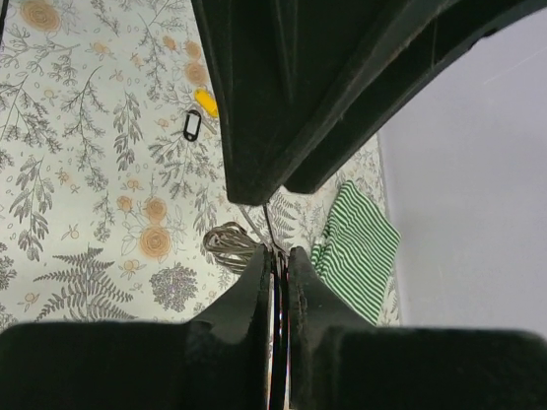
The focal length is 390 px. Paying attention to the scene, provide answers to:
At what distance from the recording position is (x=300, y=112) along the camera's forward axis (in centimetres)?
10.0

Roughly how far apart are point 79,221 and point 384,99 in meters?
0.390

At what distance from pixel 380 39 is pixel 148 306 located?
1.411 feet

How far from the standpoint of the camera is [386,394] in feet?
0.100

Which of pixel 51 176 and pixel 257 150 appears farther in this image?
pixel 51 176

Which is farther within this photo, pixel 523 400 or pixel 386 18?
pixel 386 18

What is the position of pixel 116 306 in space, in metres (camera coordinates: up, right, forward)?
(-0.111, -0.171, 0.425)

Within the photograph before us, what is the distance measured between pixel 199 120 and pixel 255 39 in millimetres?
470

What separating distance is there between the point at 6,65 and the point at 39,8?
0.288 ft

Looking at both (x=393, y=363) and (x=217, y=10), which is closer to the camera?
(x=393, y=363)

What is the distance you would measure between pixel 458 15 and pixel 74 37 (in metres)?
0.484

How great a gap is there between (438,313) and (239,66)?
76.4cm

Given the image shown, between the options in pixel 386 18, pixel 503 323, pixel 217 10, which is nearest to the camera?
pixel 386 18

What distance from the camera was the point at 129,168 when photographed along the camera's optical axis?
471 millimetres

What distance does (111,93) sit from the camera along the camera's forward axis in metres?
0.479

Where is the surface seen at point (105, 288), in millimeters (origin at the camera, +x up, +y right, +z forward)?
(-90, -182, 421)

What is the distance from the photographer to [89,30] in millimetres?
478

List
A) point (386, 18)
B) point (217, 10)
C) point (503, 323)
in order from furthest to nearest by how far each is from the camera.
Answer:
1. point (503, 323)
2. point (217, 10)
3. point (386, 18)

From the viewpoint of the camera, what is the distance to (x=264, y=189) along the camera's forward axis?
112 mm

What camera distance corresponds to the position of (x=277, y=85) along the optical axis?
101 mm

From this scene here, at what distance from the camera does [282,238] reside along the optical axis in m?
0.612

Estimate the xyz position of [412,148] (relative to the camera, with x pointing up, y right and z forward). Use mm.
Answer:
(125, 306, 840)

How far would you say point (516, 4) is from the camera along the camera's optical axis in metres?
0.099
